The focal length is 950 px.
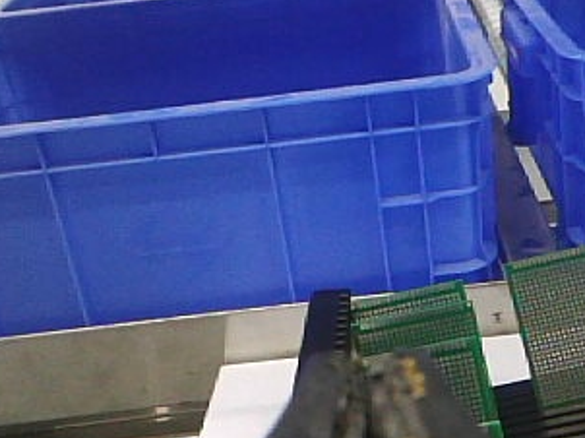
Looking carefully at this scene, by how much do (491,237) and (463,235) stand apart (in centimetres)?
3.2

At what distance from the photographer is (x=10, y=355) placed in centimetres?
66.1

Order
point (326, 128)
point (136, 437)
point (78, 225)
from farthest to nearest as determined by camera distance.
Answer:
point (136, 437)
point (78, 225)
point (326, 128)

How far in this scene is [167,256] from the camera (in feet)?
2.077

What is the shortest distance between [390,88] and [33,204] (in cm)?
23.8

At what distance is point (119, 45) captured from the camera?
0.889 metres

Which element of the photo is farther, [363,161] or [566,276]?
[363,161]

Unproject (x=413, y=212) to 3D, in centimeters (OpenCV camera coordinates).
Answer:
(7.8, -0.4, 60.9)

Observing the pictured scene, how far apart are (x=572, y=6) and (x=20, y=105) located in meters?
0.515

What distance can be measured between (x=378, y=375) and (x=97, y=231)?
1.723 ft

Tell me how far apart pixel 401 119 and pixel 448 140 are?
0.108ft

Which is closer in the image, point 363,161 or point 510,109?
point 363,161

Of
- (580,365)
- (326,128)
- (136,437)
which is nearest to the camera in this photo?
(580,365)

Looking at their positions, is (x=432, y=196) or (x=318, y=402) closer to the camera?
(x=318, y=402)

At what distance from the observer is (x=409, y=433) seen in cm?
10.1

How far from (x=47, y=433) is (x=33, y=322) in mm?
92

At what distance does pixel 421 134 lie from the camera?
1.915 feet

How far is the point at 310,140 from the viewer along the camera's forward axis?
588 mm

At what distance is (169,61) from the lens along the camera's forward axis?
0.894 m

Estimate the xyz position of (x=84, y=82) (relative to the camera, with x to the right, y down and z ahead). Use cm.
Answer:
(-19.4, -12.8, 90.6)

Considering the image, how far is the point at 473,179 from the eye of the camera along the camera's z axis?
0.599m

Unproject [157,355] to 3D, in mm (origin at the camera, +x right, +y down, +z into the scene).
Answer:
(-91, 92, 656)

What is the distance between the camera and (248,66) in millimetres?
892
